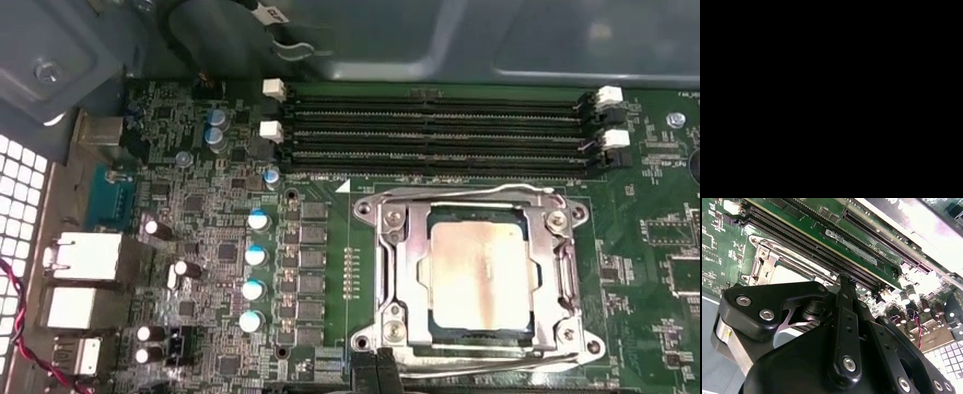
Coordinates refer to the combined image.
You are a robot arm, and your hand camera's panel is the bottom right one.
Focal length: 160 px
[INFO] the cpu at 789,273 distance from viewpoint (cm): 16
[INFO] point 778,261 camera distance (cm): 16
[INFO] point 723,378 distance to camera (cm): 18
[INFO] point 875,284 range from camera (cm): 16
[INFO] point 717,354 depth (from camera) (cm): 18
